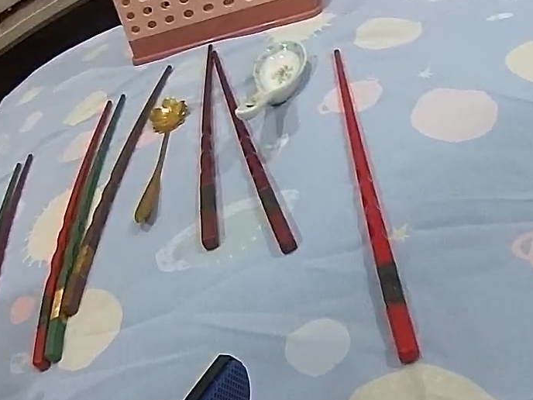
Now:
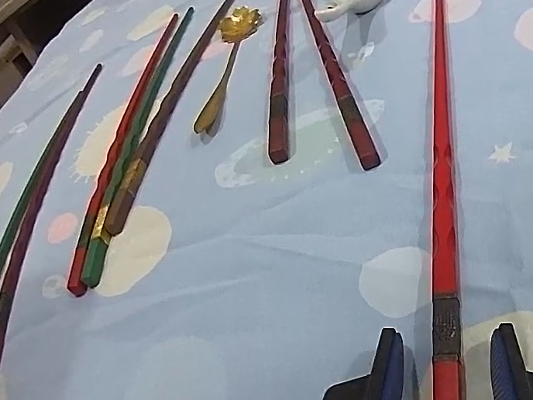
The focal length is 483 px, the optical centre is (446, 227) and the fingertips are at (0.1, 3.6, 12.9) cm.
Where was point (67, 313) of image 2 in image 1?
[34, 386]
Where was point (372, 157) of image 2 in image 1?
[289, 243]
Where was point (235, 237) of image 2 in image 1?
[177, 316]
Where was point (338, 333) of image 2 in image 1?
[269, 396]
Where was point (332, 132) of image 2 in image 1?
[255, 220]
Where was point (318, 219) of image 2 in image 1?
[247, 299]
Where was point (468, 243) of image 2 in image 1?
[372, 313]
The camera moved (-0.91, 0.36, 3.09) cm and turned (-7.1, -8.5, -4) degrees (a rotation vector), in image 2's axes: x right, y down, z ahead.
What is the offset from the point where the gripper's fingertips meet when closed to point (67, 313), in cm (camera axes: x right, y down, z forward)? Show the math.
Match in image 1: (34, 386)
Lens distortion: too large to triangulate
Depth by eye ≈ 15.3 cm
Right of the camera ≈ -15.9 cm
Down from the camera ≈ 3.6 cm
From the fingertips = (right, down, depth) − fingertips = (-15.9, 3.6, 15.3) − (0.1, 3.6, 12.9) = (-16.0, 0.0, 2.4) cm
Between the fingers? no
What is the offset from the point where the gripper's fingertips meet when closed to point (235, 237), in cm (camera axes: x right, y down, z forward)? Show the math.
Match in image 1: (177, 316)
Lens distortion: too large to triangulate
Depth by eye ≈ 16.3 cm
Right of the camera ≈ -7.7 cm
Down from the camera ≈ 0.4 cm
From the fingertips = (right, down, depth) − fingertips = (-7.7, 0.4, 16.3) − (0.1, 3.6, 12.9) = (-7.8, -3.2, 3.4) cm
Between the fingers? no
